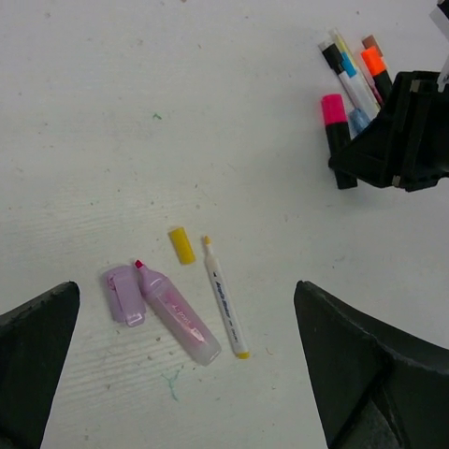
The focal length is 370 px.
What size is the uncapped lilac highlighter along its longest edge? roughly 4 in
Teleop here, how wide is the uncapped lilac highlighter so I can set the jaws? roughly 1 in
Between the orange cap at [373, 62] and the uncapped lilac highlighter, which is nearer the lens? the uncapped lilac highlighter
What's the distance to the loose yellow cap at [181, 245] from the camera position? roughly 12 in
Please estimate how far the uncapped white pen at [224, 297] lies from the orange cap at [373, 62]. roughly 13 in
